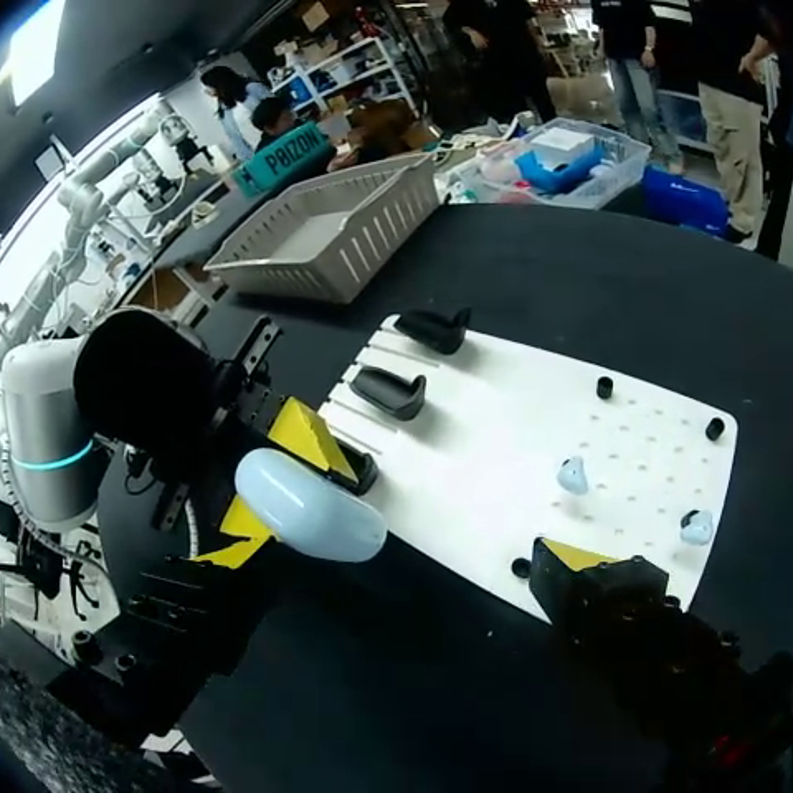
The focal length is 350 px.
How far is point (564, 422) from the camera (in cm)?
20.1
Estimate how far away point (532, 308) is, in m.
0.268
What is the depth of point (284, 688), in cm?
18.4
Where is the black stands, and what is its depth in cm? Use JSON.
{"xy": [390, 390], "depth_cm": 23.2}
